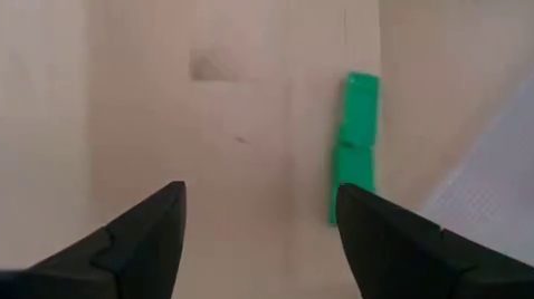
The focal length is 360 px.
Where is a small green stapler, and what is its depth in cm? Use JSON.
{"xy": [356, 147], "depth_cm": 17.3}
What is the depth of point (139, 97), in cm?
16.9
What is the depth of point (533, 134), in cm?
19.1
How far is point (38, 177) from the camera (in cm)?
16.4
